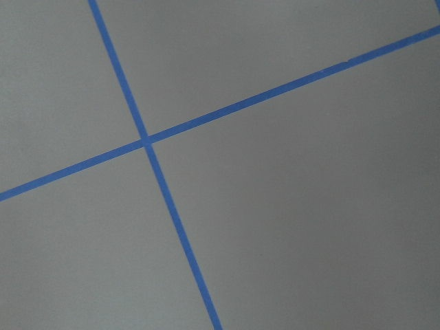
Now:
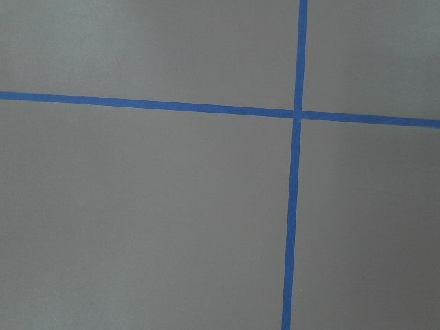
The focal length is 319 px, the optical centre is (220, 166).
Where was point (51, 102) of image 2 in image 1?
out of view
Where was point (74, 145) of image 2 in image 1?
out of view
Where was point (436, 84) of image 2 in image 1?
[311, 33]
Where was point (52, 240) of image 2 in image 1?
out of view
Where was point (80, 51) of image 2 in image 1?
out of view
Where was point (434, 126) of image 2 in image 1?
[320, 76]
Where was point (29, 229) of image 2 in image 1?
out of view
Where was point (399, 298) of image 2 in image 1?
[331, 241]
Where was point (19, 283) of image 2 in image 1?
out of view
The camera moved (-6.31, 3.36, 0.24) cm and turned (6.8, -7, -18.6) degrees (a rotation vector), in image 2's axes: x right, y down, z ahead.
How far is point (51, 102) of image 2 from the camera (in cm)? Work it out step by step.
Same point in image 1: out of view, so can't triangulate
Estimated depth: about 39.3 cm
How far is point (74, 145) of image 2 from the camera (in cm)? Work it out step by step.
Same point in image 1: out of view, so can't triangulate
Estimated depth: about 38.8 cm
